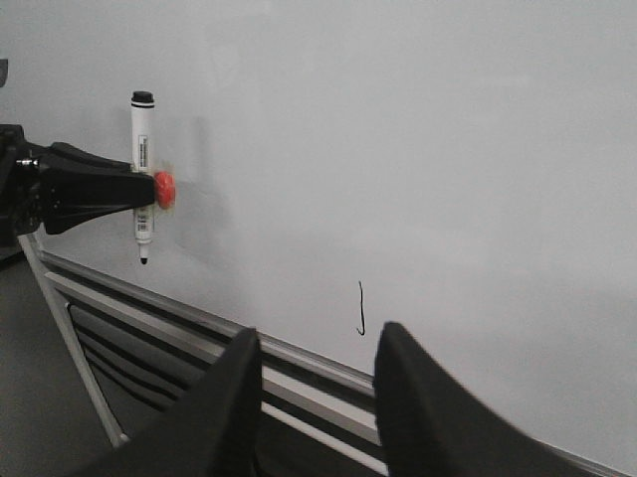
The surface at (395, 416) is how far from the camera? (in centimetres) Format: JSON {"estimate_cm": 10.1}
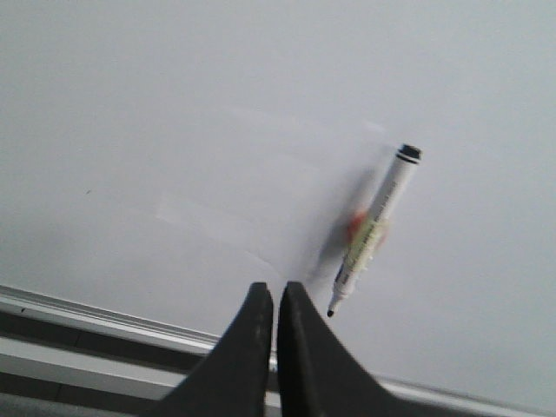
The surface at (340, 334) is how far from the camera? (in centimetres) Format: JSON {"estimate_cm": 35.0}
